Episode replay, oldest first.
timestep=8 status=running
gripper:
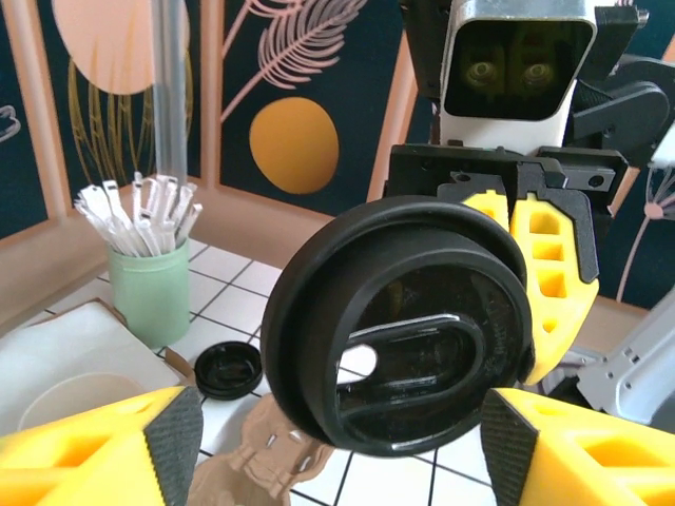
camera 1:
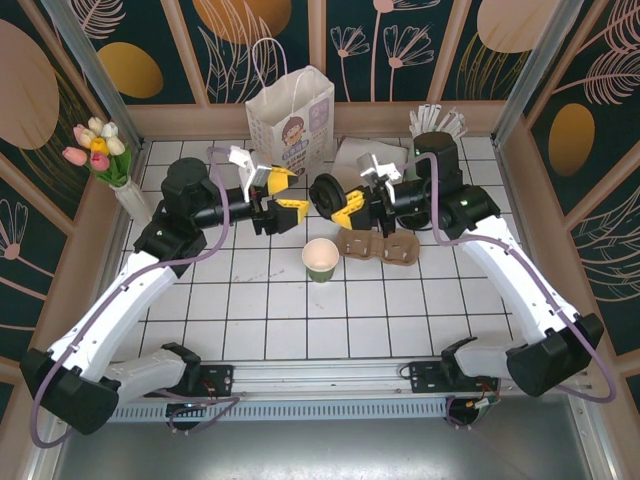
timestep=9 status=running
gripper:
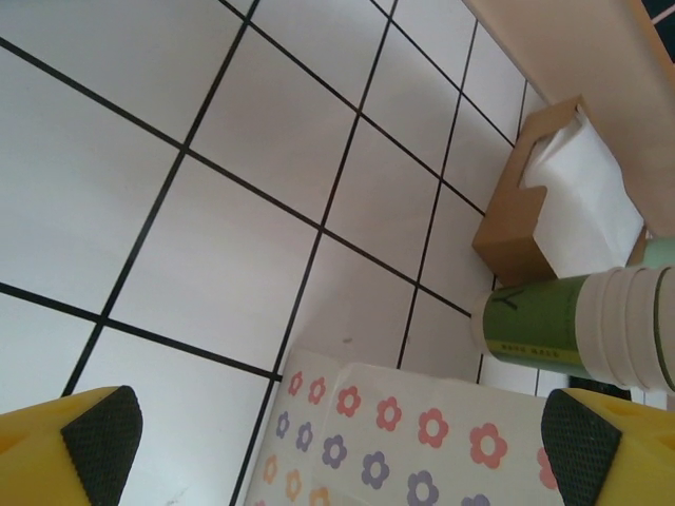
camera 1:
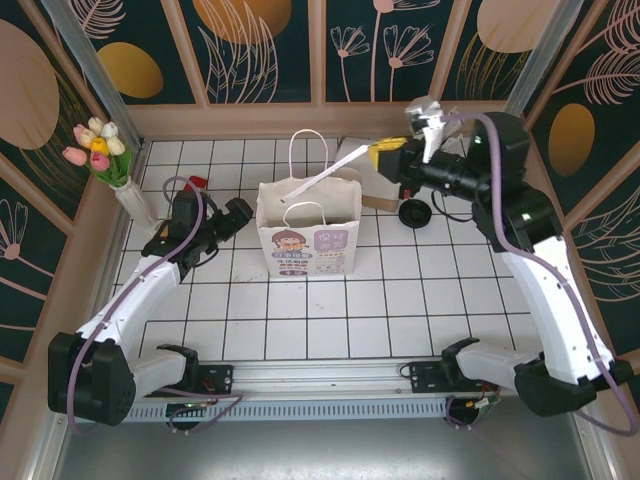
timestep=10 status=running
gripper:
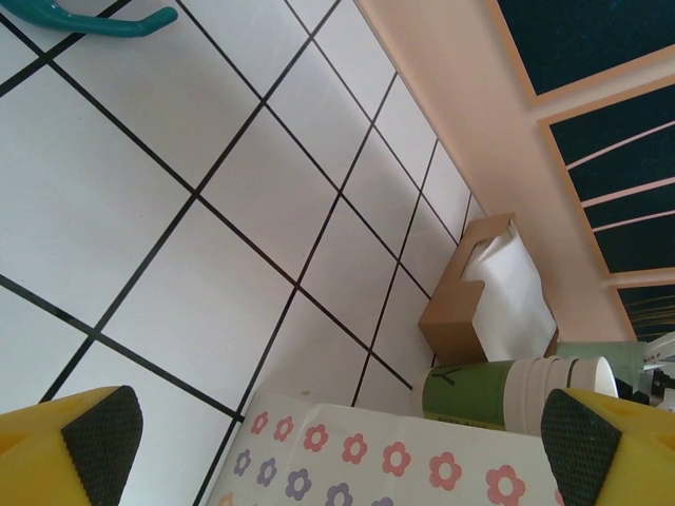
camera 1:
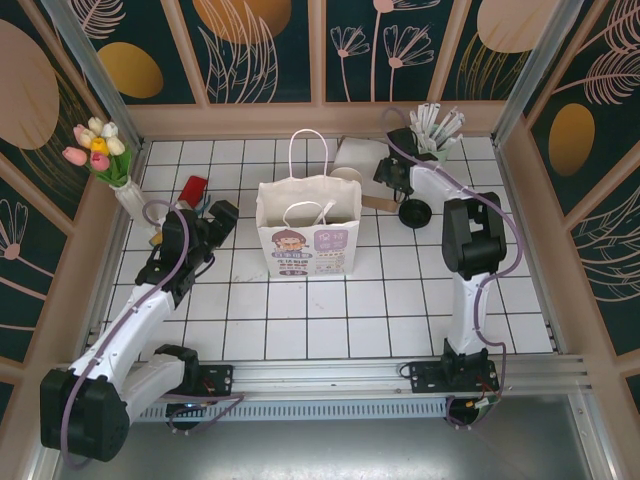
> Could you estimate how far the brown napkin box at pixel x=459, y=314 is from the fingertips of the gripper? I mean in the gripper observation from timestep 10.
about 0.336 m
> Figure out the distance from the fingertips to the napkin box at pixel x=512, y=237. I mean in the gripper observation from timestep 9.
about 0.304 m
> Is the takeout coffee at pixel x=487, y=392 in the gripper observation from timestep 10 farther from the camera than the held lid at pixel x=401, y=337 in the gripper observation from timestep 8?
yes
